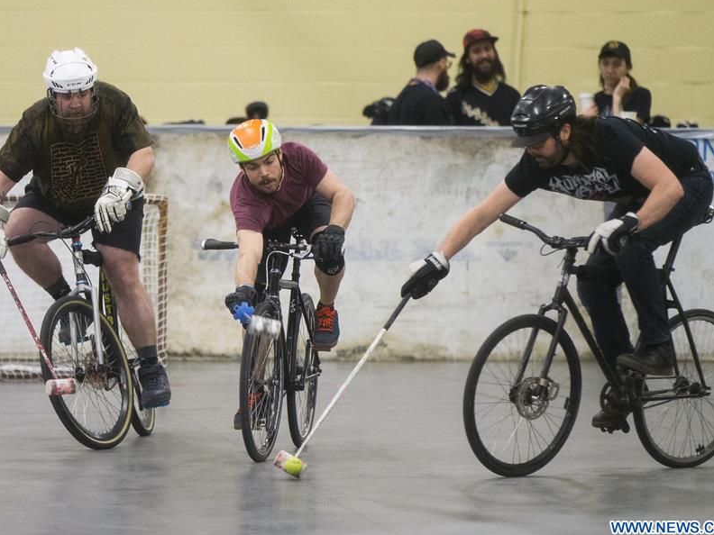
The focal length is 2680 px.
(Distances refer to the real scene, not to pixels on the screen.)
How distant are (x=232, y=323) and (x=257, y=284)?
21.1 feet

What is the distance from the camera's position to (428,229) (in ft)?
61.5

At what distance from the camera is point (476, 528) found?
371 inches

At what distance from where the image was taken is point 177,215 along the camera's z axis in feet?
61.6

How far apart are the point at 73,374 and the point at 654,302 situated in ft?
9.14

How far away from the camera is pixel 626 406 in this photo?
11.5m

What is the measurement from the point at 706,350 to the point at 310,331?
1.87 metres

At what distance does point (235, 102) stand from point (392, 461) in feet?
40.3

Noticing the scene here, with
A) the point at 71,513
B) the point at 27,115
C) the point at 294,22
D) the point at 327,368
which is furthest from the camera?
the point at 294,22

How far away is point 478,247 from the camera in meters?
18.7

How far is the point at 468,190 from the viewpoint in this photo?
742 inches

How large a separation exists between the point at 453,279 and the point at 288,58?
18.3ft

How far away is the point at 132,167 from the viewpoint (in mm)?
12809

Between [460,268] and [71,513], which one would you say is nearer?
[71,513]

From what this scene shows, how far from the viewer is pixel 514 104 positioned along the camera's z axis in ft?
64.1

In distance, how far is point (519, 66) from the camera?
23602 mm

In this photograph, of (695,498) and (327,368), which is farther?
(327,368)

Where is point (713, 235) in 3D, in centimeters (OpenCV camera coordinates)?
(248, -22, 1864)

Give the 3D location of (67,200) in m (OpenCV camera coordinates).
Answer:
(-1.39, -0.32, 12.89)

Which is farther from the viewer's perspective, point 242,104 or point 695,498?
point 242,104

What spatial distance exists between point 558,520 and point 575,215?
30.0 feet

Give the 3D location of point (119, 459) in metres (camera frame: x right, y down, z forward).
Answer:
(-1.06, 0.86, 11.99)

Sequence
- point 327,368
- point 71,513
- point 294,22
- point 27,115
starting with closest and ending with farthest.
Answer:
point 71,513 < point 27,115 < point 327,368 < point 294,22
